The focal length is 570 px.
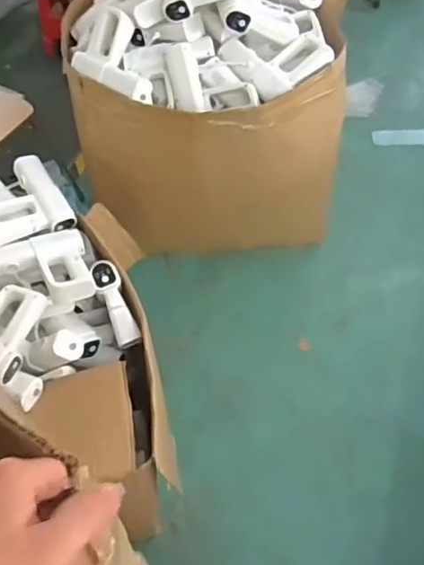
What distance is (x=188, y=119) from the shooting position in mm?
1199

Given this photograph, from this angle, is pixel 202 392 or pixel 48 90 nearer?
pixel 202 392

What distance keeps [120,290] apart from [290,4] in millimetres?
822

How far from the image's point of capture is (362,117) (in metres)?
2.048

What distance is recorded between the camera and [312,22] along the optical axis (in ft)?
4.176

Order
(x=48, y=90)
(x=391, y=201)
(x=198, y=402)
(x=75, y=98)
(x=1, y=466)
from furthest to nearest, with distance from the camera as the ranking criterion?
(x=48, y=90), (x=391, y=201), (x=198, y=402), (x=75, y=98), (x=1, y=466)

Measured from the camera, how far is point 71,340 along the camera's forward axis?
44.24 inches

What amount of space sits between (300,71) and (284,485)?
942 millimetres

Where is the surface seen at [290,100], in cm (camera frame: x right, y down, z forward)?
(17.8, -41.2, 125.3)

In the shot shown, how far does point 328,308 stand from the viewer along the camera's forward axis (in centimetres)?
159.2

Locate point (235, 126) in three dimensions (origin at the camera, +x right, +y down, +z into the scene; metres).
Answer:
(0.052, -0.343, 1.224)

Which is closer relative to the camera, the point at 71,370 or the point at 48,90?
the point at 71,370

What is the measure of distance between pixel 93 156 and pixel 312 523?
0.990 meters

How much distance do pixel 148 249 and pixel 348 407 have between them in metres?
0.648

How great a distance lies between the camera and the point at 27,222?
1227 millimetres

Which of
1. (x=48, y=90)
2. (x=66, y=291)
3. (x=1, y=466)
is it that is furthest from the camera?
(x=48, y=90)

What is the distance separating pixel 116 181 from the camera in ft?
4.702

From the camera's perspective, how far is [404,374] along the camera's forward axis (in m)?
1.474

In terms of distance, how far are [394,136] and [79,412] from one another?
151.5 centimetres

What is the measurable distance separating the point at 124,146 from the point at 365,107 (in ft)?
3.592

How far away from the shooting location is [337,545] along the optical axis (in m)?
1.311

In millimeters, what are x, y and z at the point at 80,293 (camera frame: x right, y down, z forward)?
(-265, 20, 1165)

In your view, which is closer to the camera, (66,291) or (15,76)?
(66,291)
